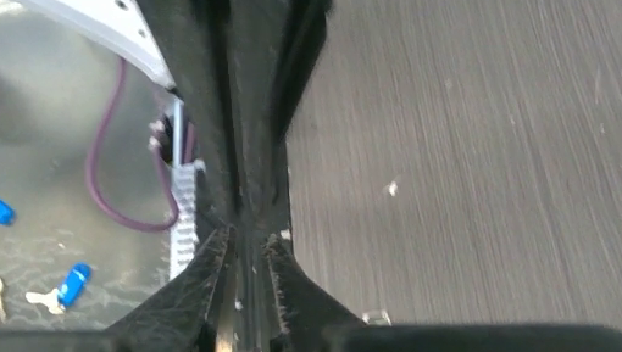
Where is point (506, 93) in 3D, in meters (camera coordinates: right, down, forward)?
(0.184, -0.079, 0.523)

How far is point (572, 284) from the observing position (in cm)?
45.1

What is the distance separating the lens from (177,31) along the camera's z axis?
142mm

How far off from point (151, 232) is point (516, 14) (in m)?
0.435

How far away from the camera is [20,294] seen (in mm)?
552

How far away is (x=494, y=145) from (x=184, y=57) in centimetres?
41.3

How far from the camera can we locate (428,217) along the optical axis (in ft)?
1.625

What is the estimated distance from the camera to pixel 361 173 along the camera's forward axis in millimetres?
524

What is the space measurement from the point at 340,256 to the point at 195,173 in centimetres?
18.1

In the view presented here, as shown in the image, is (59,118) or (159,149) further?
(59,118)

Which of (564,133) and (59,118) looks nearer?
(564,133)

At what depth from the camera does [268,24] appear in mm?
141

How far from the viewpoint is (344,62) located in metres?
0.574

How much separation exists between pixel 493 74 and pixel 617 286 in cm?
21.8

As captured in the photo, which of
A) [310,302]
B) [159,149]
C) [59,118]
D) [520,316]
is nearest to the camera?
[310,302]

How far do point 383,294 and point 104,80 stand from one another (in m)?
0.424

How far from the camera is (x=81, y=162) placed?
59.9 centimetres

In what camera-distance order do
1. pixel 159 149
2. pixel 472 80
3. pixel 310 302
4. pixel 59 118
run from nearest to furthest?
pixel 310 302 < pixel 472 80 < pixel 159 149 < pixel 59 118

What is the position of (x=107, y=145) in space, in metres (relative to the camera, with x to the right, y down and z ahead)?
(-0.241, -0.036, 0.602)

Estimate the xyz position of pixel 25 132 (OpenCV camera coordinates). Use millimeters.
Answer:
(-364, -56, 635)

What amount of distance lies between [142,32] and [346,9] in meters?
0.268

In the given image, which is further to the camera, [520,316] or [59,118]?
[59,118]

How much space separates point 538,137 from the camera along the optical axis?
1.645ft
